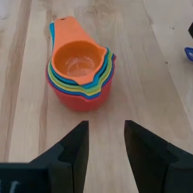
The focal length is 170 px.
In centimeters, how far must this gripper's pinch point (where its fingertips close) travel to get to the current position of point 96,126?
12.0

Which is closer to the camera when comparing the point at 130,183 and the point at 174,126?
the point at 130,183

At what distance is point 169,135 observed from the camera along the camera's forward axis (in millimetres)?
218

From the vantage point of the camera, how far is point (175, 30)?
311mm

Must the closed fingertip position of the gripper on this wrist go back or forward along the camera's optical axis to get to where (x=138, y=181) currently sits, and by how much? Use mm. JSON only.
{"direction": "back", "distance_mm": 25}

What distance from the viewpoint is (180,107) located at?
0.24 meters

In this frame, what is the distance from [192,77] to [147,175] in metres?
0.23

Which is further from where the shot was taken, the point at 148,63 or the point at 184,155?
the point at 148,63

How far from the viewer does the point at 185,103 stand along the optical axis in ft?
0.79

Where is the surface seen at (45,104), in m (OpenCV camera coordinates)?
(-0.073, 0.012, 0.246)

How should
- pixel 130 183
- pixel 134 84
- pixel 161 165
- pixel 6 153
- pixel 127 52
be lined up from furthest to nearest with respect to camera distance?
pixel 127 52, pixel 134 84, pixel 6 153, pixel 130 183, pixel 161 165

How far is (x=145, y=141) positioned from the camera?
7.5 cm

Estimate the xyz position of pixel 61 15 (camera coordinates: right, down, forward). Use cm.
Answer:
(-7.2, -16.5, 35.1)

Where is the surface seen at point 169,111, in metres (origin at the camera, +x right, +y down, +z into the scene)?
(0.097, 0.020, 0.234)

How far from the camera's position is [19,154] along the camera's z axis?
0.21 meters

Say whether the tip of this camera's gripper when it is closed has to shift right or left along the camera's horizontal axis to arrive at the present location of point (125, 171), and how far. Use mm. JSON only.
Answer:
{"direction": "right", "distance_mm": 27}

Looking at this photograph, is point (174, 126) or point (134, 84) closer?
point (174, 126)

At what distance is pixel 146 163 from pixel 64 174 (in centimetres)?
4.1

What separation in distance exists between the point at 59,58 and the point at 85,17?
17.3 centimetres

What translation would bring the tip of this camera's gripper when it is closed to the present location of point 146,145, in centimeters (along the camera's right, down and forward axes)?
(1.5, 0.1, -3.6)

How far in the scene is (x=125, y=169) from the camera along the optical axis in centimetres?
20.0

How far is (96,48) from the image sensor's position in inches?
8.24

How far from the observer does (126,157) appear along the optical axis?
8.12 inches

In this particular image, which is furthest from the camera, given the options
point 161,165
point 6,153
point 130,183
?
point 6,153

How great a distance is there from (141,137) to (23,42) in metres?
0.31

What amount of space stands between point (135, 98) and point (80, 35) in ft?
0.37

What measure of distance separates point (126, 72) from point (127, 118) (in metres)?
0.08
